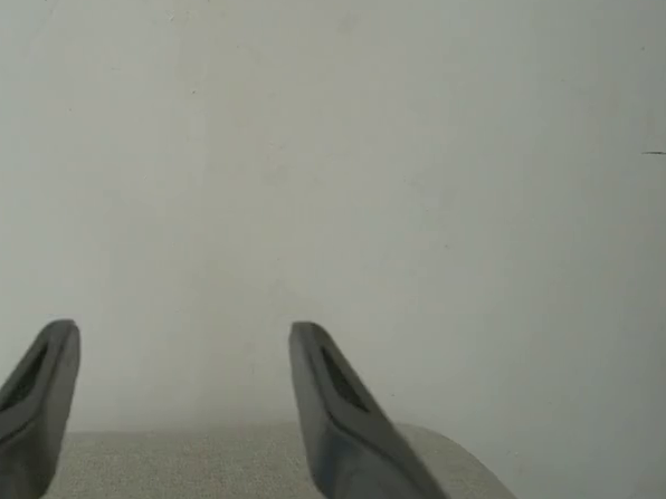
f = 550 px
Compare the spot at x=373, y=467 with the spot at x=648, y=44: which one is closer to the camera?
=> the spot at x=373, y=467
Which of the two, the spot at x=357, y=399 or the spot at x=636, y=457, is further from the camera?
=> the spot at x=636, y=457
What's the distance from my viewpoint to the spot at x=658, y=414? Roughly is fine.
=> approx. 720 mm
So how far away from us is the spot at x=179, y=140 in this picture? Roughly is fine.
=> approx. 473 mm
